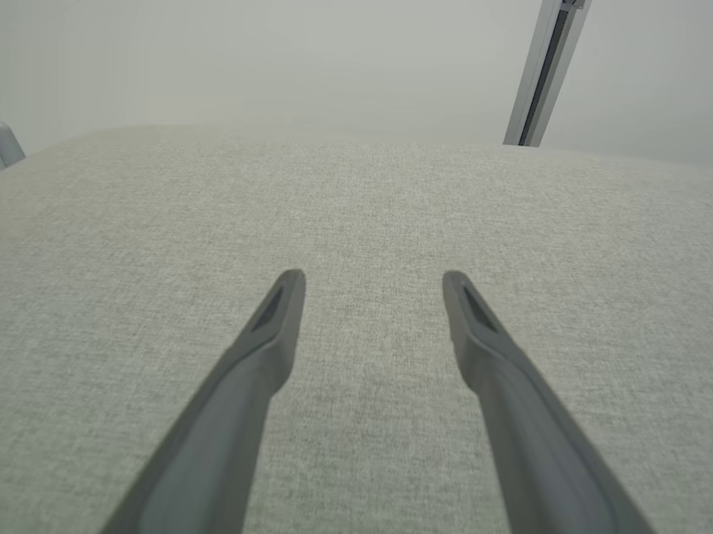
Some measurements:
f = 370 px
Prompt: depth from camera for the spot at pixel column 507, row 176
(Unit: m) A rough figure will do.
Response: In this image, the depth of the spot at pixel column 507, row 176 is roughly 0.29 m.

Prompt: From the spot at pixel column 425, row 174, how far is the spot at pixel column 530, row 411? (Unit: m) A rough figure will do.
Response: From the spot at pixel column 425, row 174 to the spot at pixel column 530, row 411 it is 0.25 m.

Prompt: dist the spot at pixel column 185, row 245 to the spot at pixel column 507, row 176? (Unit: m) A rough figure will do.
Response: The distance separating the spot at pixel column 185, row 245 and the spot at pixel column 507, row 176 is roughly 0.24 m.

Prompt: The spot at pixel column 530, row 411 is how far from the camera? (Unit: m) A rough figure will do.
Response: The spot at pixel column 530, row 411 appears at a camera distance of 0.06 m.

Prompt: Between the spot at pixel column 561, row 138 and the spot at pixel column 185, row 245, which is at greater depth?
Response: Looking at the spot at pixel column 561, row 138 and the spot at pixel column 185, row 245, the one further back is the spot at pixel column 561, row 138.

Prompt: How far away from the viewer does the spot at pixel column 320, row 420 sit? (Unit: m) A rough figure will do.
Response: The z-distance from the camera to the spot at pixel column 320, row 420 is 0.14 m.

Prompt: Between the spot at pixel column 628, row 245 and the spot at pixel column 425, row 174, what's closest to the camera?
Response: Of the spot at pixel column 628, row 245 and the spot at pixel column 425, row 174, nearest the camera position is the spot at pixel column 628, row 245.

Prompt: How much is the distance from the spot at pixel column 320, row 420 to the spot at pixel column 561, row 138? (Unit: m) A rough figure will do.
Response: The estimated distance from the spot at pixel column 561, row 138 to the spot at pixel column 320, row 420 is 0.69 m.

